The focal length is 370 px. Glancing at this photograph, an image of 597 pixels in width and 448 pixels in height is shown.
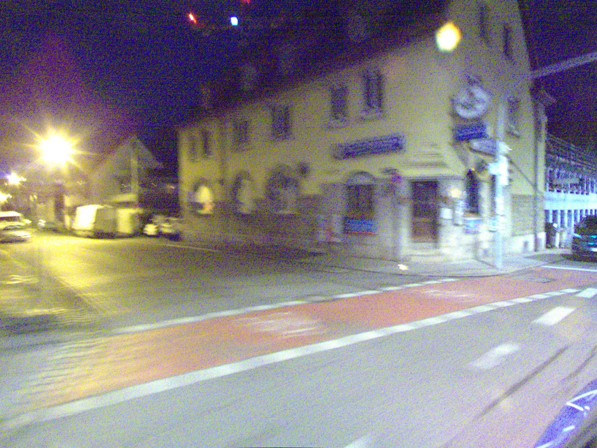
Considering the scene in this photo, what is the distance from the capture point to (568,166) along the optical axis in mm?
43652

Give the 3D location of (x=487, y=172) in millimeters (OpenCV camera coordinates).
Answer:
(7085, -1861, 14262)

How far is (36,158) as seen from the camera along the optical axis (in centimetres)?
517

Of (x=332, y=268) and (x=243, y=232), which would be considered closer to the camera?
(x=332, y=268)

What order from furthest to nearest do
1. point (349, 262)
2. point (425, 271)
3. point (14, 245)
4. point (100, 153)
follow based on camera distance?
point (100, 153) > point (14, 245) > point (349, 262) > point (425, 271)

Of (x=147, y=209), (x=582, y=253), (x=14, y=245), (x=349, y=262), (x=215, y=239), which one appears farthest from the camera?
(x=147, y=209)

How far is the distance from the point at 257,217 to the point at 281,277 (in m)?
9.05

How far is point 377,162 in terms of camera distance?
1301 centimetres

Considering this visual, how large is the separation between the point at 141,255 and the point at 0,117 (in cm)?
751

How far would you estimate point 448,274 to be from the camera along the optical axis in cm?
1018

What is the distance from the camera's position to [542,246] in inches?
758

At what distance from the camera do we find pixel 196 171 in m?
22.7

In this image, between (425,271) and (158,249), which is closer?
(425,271)

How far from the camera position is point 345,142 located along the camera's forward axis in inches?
543

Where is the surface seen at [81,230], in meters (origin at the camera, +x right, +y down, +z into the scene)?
(-18.36, 0.57, 30.49)

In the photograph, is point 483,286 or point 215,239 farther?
point 215,239

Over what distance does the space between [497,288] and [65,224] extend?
6091 centimetres

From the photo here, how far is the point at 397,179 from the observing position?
12014 millimetres

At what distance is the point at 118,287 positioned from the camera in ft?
27.2

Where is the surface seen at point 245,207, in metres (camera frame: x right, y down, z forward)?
(-2.82, -0.87, 19.45)

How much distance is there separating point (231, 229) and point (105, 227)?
14762 millimetres

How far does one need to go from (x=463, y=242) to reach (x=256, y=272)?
24.0 ft

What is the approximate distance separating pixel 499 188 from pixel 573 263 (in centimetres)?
378
